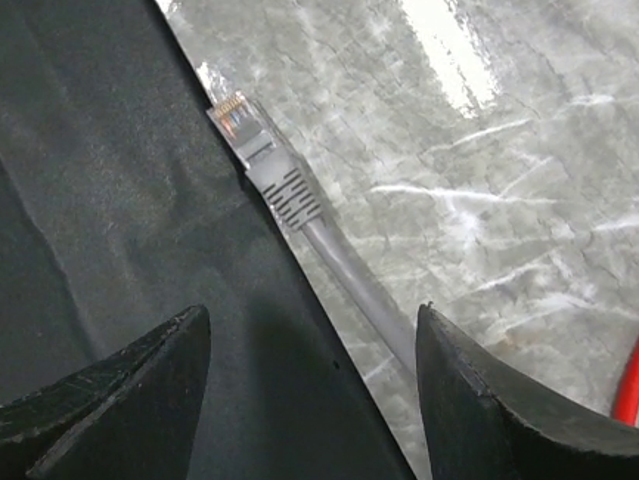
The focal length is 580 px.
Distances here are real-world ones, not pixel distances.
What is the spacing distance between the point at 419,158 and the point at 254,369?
8.1 centimetres

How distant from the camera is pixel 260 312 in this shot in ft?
0.583

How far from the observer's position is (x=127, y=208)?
7.05 inches

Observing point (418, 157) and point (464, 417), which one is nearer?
point (464, 417)

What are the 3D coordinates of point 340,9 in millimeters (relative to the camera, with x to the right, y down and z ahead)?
(6, -67, 171)

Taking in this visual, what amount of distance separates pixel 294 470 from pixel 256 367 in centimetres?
3.4

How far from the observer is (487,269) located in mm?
170

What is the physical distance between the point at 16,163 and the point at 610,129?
0.178 m

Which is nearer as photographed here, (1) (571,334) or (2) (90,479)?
(2) (90,479)

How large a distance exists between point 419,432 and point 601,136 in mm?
102

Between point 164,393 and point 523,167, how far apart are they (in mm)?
117

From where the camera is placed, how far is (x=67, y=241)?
7.11 inches

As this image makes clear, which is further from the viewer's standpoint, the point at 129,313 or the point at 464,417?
the point at 129,313

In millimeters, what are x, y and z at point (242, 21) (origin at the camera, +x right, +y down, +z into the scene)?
(-23, -65, 174)

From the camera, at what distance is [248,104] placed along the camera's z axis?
170 millimetres

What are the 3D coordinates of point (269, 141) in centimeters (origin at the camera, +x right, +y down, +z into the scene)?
(-1.4, -2.8, 16.9)

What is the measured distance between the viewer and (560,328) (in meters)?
0.169

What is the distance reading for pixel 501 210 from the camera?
0.169 meters

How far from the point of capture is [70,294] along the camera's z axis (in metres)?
0.182

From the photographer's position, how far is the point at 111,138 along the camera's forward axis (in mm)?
179

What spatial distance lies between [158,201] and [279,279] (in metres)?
0.044
